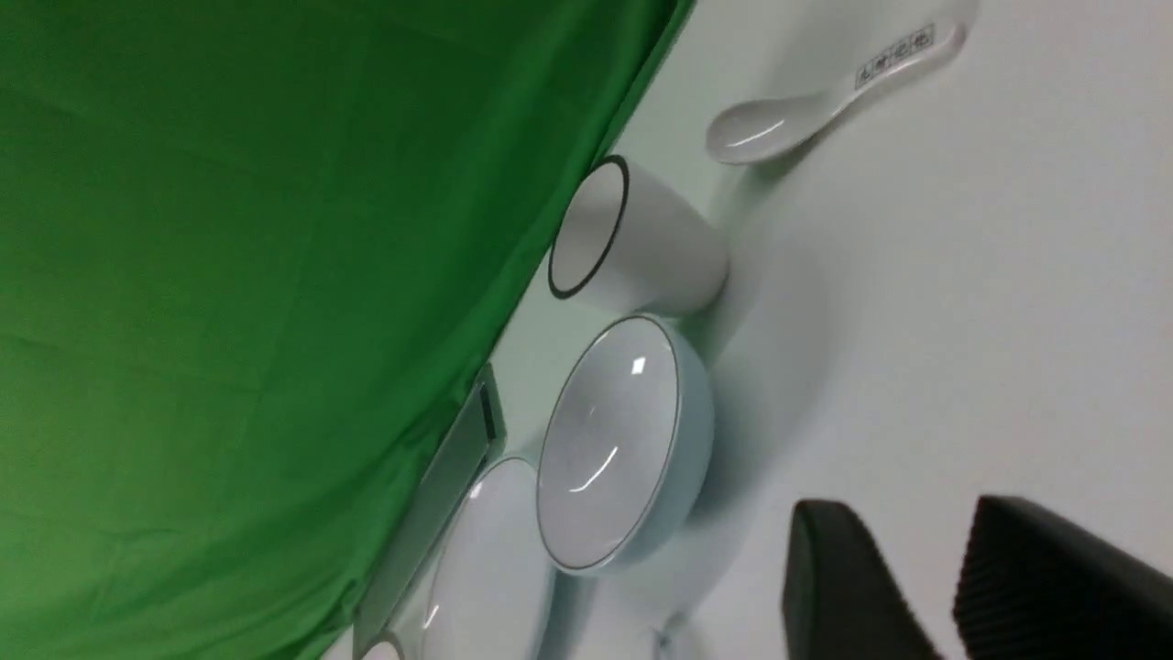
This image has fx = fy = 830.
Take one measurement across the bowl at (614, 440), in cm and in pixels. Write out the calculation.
Real size ≈ 11.8 cm
Edge pixels: (595, 575), (659, 317)
Size in pixels = √((659 - 595)² + (575 - 317)²) = 266 px
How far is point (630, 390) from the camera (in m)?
0.438
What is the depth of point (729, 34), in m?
0.520
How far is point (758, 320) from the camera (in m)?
0.395
